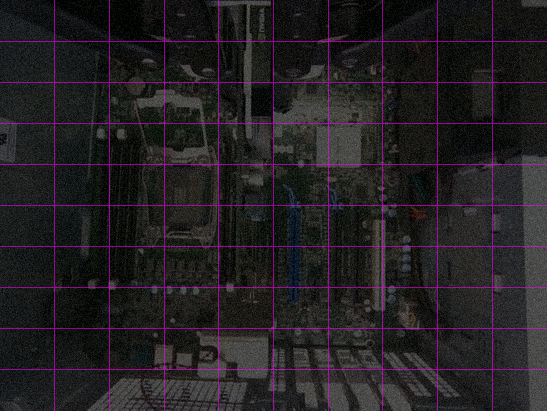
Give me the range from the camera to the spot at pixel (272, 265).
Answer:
roughly 33.0 centimeters
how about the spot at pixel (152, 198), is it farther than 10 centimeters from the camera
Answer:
yes
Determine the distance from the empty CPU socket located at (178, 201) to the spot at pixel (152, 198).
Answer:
roughly 2.7 centimeters
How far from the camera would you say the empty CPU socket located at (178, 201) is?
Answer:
roughly 33.8 centimeters
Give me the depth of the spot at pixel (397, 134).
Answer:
roughly 33.8 centimeters
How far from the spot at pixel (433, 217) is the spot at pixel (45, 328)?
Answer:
roughly 34.5 centimeters
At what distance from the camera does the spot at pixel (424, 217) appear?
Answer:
roughly 29.4 centimeters
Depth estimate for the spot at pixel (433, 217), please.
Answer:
roughly 29.9 centimeters
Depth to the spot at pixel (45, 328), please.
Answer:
roughly 27.7 centimeters
